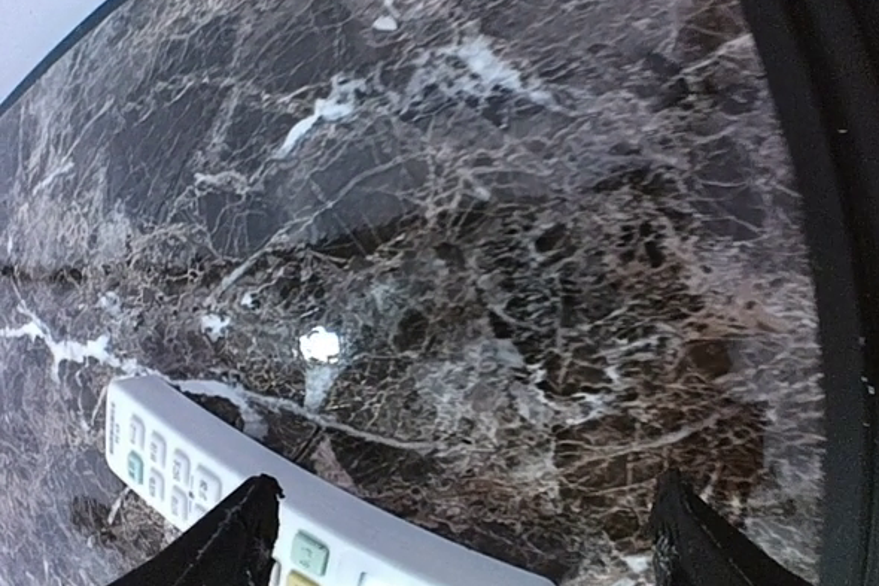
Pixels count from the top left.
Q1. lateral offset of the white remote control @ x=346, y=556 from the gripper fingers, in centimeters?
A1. 2.8 centimeters left

